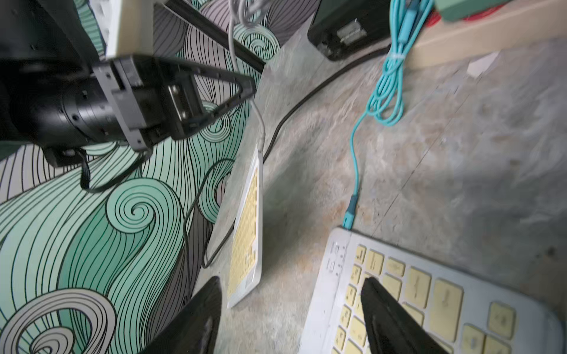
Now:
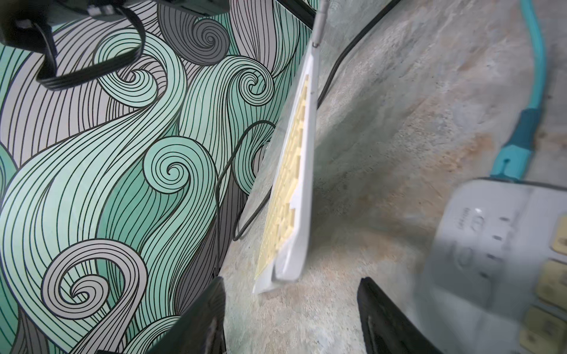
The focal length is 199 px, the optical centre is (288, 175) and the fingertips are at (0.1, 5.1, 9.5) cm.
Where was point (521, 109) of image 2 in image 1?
[353, 192]
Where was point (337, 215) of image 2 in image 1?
[282, 243]
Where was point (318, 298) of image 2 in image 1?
[272, 301]
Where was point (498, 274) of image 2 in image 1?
[340, 273]
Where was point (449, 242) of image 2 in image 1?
[327, 259]
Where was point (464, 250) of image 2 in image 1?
[332, 263]
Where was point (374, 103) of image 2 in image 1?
[300, 166]
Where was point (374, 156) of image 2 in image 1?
[300, 204]
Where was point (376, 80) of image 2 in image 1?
[302, 149]
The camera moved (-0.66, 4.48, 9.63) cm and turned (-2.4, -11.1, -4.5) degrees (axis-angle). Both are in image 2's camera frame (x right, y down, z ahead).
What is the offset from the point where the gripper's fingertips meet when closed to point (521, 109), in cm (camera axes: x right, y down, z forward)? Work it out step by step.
In image 1: (353, 192)
Lens distortion: small
With the camera's turn undone = (353, 192) rotated by (2.4, 11.1, 4.5) degrees = (397, 192)
Shift in x = 397 - 521 = -124 px
Pixels from centre = 397 - 288 = 109 px
Depth = (focal length × move right - pixels from centre × move ahead) / shift = (199 × (-0.66) - 109 × 9.63) / (-124) = (-131.34 - 1049.67) / (-124) = -1181.01 / (-124) = 9.5 cm
Right of the camera ≈ 11.2 cm
Down from the camera ≈ -3.0 cm
From the fingertips = (right, down, depth) - fingertips = (11.2, -3.0, 9.5) - (0.1, 5.1, 9.5) = (11.1, -8.1, 0.0) cm
Between the fingers? no
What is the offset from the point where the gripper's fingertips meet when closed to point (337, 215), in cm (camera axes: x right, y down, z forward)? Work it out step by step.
In image 1: (282, 243)
Lens distortion: small
With the camera's turn undone = (282, 243) rotated by (2.4, 11.1, 4.5) degrees = (316, 235)
Shift in x = 316 - 337 = -21 px
Pixels from centre = 316 - 288 = 28 px
Depth = (focal length × move right - pixels from centre × move ahead) / shift = (199 × (-0.66) - 28 × 9.63) / (-21) = (-131.34 - 269.64) / (-21) = -400.98 / (-21) = 19.1 cm
Right of the camera ≈ 4.7 cm
Down from the camera ≈ 3.6 cm
From the fingertips = (right, down, depth) - fingertips = (4.7, 3.6, 19.1) - (0.1, 5.1, 9.5) = (4.6, -1.5, 9.6) cm
Between the fingers? no
